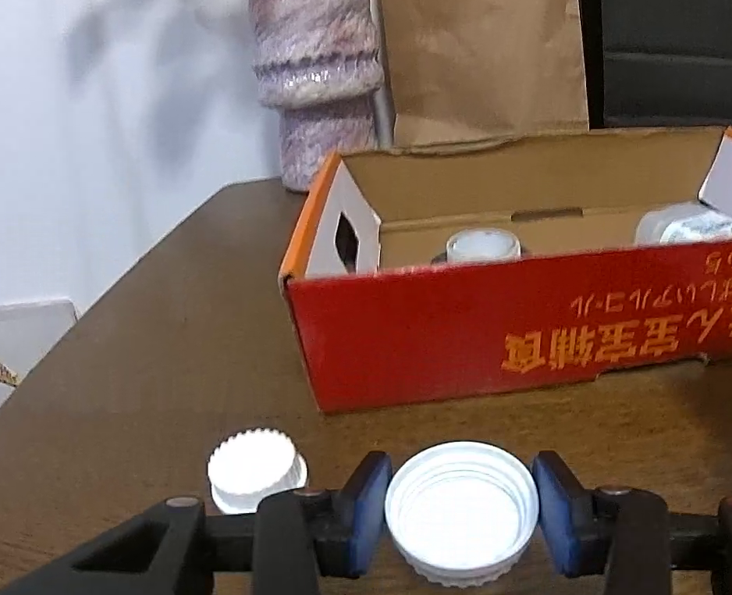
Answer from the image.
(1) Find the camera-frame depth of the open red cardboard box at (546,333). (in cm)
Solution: 24.6 cm
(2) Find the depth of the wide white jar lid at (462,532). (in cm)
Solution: 12.6 cm
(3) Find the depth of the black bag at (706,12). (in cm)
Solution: 44.6 cm
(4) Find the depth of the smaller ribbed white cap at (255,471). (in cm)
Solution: 22.1 cm
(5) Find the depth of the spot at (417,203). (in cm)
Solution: 45.9 cm
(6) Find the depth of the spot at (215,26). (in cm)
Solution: 65.3 cm
